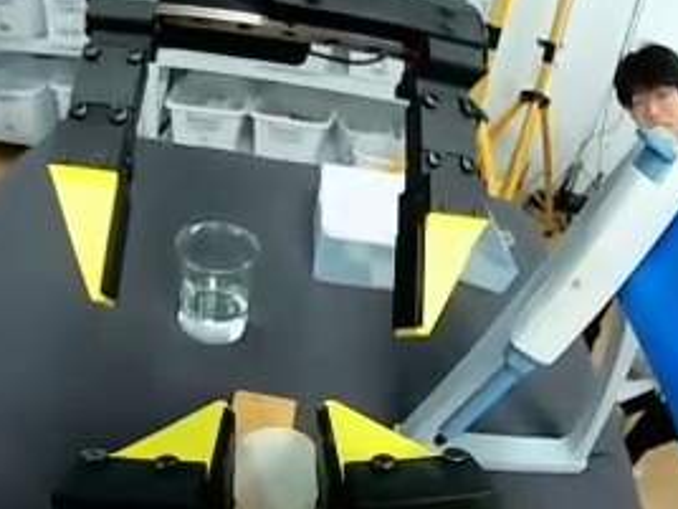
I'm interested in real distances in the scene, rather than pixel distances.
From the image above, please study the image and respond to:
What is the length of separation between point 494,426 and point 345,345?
0.147 metres

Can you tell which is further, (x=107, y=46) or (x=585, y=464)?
(x=585, y=464)

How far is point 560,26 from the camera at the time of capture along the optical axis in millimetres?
1693

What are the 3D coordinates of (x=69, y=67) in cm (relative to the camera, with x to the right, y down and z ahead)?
(-113.7, -79.1, 196.4)

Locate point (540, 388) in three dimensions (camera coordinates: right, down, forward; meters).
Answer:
(0.185, 0.123, 0.454)

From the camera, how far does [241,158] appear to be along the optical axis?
27.72 inches

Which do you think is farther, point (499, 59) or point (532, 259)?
point (499, 59)

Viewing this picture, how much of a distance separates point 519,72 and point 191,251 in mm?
2145

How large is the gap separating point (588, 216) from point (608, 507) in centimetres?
27.5

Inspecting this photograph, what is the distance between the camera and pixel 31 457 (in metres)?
0.304

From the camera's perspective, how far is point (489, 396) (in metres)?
0.274

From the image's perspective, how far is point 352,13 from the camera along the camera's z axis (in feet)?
0.500

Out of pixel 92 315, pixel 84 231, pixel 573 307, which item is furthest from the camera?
pixel 92 315

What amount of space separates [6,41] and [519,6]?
2111 mm

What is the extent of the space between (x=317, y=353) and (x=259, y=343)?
1.96 inches

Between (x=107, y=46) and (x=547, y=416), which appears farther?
(x=547, y=416)

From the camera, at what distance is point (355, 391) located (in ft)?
1.379

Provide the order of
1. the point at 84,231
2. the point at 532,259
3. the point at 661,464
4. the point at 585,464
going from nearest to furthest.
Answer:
the point at 84,231, the point at 585,464, the point at 532,259, the point at 661,464

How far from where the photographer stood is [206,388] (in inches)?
15.42

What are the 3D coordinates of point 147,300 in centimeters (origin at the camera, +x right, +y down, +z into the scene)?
(-17.0, 4.2, 45.6)

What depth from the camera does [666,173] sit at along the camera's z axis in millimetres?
190

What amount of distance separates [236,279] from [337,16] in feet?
0.888

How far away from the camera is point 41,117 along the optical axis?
6.004 ft
